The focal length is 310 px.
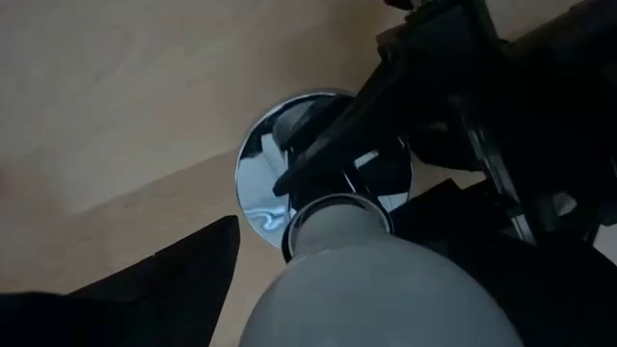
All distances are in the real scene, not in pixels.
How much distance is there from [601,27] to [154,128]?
189 millimetres

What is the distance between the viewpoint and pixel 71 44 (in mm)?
160

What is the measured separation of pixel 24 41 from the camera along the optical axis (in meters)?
0.158

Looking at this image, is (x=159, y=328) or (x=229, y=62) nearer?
(x=159, y=328)

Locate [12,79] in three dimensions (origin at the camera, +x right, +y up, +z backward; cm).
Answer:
(-15.7, 5.0, -16.3)

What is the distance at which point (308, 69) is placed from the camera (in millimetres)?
169

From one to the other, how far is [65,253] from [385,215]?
0.204m

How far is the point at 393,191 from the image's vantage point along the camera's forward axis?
0.188m

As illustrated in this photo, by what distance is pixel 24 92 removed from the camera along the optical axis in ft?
0.543

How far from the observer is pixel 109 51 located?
16.1 centimetres

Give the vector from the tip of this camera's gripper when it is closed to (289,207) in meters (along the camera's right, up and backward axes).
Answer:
(-0.023, -0.001, -0.081)

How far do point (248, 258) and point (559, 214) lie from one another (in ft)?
0.531

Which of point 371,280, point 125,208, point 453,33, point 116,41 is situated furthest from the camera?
point 125,208

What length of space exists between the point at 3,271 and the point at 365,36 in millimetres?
263

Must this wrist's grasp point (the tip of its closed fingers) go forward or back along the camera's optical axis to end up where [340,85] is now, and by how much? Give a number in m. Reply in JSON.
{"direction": "forward", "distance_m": 0.063}

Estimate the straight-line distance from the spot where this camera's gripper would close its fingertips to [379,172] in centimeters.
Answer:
8.2

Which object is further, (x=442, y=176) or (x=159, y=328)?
(x=442, y=176)

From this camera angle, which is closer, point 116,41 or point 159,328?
point 159,328

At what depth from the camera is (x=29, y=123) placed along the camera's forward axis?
170mm

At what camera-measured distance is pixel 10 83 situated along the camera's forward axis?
0.164 m

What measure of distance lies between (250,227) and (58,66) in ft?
0.441

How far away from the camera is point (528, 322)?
69 mm

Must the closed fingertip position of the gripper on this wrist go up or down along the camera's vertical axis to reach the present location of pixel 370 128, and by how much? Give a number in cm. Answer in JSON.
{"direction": "up", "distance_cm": 3.4}

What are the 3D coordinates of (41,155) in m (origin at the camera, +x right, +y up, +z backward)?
(-0.153, 0.011, -0.176)

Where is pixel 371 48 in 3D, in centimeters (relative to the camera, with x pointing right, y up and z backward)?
(3.3, 6.8, -16.7)

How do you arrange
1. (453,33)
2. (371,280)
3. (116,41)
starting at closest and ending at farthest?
(371,280) → (453,33) → (116,41)

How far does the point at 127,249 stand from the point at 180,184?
0.189ft
